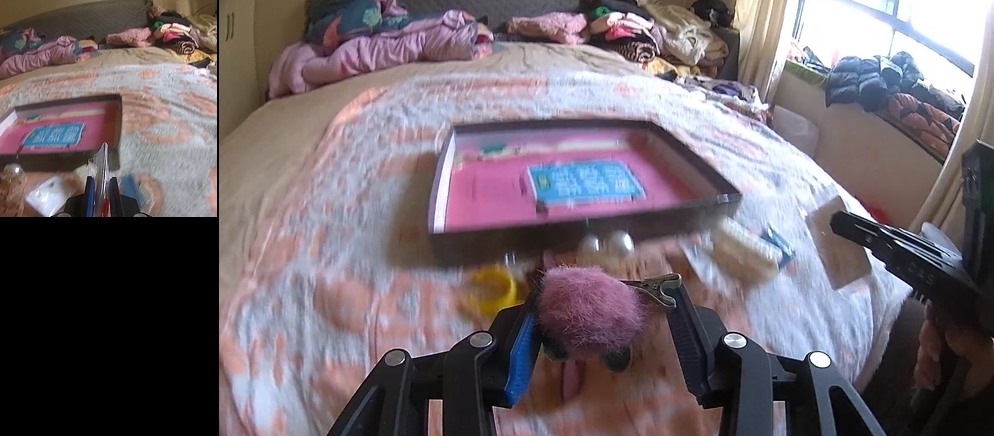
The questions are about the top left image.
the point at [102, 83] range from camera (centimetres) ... 67.9
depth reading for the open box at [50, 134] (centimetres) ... 35.7
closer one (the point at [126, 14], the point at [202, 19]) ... point at [202, 19]
